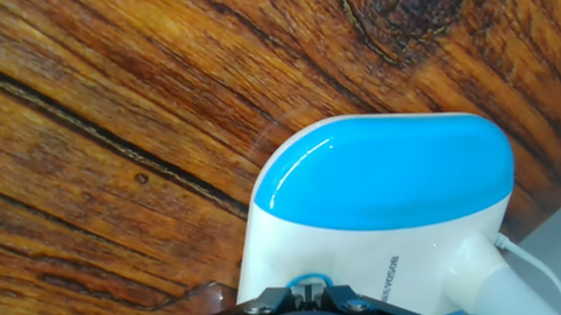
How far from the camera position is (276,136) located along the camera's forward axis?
0.253 meters

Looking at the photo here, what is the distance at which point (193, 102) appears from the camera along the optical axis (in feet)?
0.752

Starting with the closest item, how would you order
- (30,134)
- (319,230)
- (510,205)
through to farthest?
(30,134)
(319,230)
(510,205)

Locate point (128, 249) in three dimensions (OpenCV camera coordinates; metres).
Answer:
(-0.071, 0.043, 0.254)

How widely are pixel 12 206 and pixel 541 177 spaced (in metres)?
0.309

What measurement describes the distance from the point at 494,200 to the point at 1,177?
0.788 ft

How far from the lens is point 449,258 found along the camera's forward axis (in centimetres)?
28.6

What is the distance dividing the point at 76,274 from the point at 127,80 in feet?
0.321

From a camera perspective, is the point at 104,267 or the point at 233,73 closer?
the point at 233,73

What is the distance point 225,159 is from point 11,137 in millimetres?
87

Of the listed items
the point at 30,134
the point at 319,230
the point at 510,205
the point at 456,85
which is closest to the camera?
the point at 30,134

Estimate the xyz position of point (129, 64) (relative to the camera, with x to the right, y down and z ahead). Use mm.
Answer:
(-59, -37, 212)

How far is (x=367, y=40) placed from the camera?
0.798 ft

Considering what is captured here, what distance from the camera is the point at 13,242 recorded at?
0.762 ft

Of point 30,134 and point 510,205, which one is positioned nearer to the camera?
point 30,134

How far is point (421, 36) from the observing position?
253 millimetres

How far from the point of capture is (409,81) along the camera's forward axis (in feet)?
0.867

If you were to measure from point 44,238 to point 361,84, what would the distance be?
0.159 m

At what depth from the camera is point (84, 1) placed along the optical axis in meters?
0.195

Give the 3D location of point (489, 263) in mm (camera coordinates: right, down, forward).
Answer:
(113, 57, 280)

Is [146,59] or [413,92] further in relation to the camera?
[413,92]

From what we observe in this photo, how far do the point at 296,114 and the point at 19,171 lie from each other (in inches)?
4.67

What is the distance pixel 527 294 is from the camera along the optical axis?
26.1 centimetres
